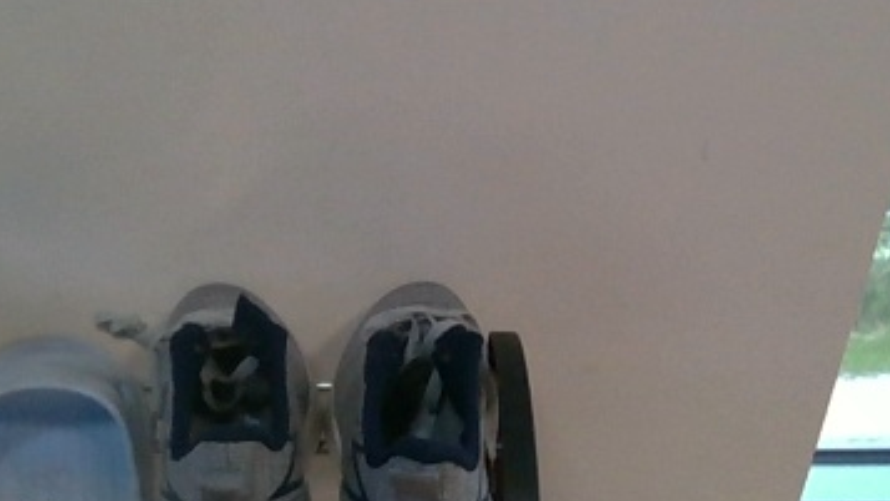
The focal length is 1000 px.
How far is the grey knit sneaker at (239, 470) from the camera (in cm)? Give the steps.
Real size: about 7.2 cm
Edges: (161, 471), (301, 470)
Apparent size = sqrt((301 - 161)^2 + (471 - 470)^2) = 140 px
Distance from the camera = focal length * real size / apparent size = 1000 * 7.2 / 140 = 51.4 cm
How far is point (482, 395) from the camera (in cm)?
51.9
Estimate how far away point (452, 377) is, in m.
0.51
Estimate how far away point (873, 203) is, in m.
0.63
